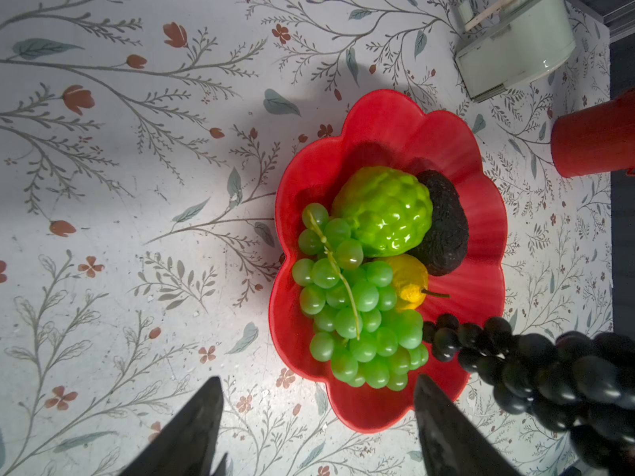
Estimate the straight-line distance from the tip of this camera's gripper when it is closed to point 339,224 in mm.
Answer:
107

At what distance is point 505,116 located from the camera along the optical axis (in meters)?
0.356

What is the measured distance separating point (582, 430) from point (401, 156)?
207mm

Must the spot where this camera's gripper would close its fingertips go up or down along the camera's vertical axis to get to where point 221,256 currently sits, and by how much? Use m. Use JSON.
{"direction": "up", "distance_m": 0.038}

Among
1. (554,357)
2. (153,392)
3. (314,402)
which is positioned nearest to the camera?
(554,357)

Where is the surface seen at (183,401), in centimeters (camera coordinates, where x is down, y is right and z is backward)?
(11.0, -9.6, -19.1)

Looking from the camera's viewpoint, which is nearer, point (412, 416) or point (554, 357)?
point (554, 357)

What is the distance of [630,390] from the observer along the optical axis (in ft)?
0.379

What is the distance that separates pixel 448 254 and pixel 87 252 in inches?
10.44

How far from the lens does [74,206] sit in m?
0.164

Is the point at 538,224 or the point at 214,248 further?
the point at 538,224

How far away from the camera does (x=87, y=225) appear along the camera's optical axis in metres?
0.166

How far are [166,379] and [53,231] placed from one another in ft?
0.369

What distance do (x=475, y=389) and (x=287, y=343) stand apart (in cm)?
29.0

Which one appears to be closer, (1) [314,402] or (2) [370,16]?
(1) [314,402]

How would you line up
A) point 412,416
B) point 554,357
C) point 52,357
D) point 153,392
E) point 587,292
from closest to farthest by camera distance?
point 554,357, point 52,357, point 153,392, point 412,416, point 587,292

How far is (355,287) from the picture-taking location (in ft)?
0.570

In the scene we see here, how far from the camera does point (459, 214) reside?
237 mm

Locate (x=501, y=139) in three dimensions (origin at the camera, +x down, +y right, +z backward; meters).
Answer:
(-0.122, 0.241, -0.352)

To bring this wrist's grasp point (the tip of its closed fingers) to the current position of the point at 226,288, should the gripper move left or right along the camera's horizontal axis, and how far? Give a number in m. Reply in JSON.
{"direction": "left", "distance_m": 0.068}

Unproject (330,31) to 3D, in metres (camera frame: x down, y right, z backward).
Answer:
(-0.172, 0.012, -0.239)

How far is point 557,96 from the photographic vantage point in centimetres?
41.2

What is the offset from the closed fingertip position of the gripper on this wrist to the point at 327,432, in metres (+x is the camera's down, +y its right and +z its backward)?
(0.115, 0.010, -0.150)

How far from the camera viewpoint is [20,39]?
0.152 meters

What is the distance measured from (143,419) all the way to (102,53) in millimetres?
225

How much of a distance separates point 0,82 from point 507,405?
12.85 inches

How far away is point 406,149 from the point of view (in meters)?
0.250
